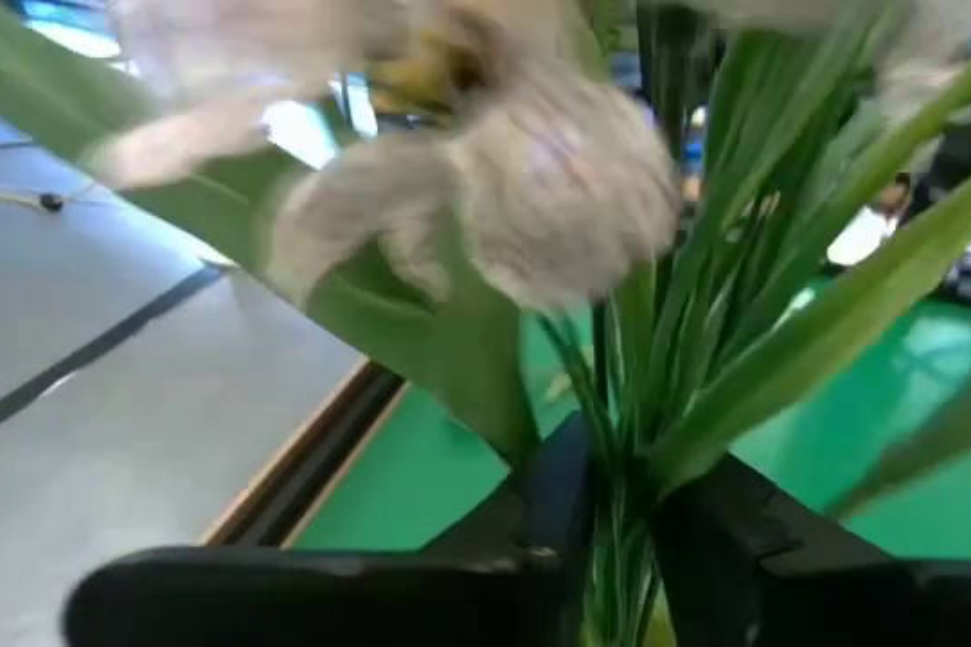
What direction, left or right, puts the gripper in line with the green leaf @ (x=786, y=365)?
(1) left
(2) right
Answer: 2
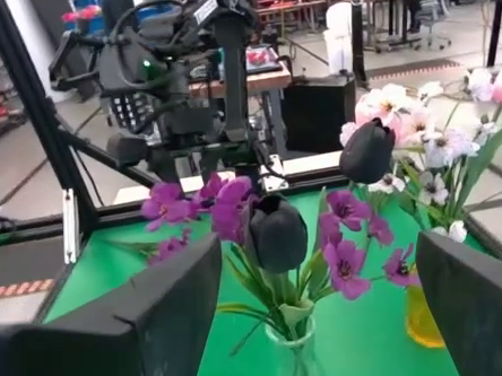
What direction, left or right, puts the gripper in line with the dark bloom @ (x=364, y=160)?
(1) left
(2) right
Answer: 2
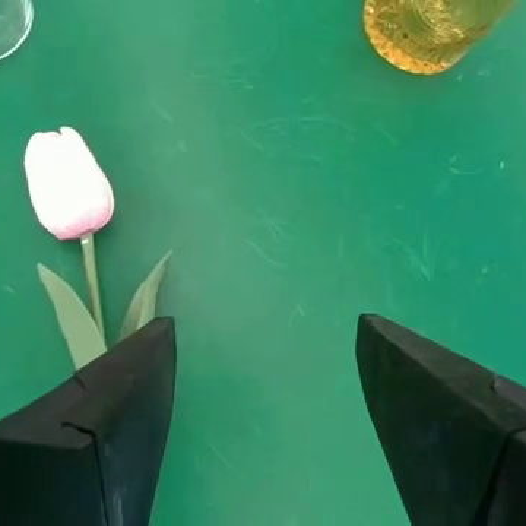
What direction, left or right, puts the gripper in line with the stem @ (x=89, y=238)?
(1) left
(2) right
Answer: 1
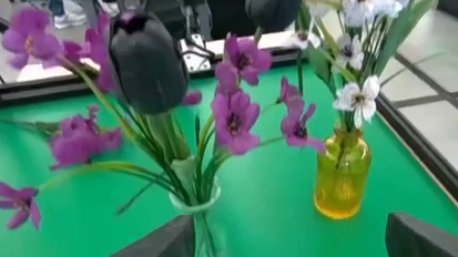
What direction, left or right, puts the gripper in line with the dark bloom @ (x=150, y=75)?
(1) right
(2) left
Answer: 2
